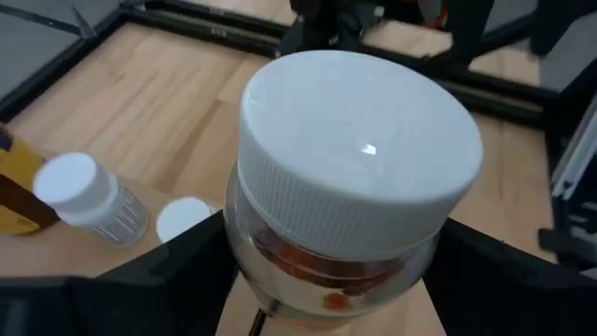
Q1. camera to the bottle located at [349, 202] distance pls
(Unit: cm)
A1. 5.5 cm

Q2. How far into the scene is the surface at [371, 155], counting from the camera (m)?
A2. 0.060 m

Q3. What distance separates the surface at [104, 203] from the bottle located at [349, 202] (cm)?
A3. 24.6 cm

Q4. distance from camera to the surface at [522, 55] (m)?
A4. 0.526 m

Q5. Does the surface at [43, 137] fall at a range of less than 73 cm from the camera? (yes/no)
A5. yes

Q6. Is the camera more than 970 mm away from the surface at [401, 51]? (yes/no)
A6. no

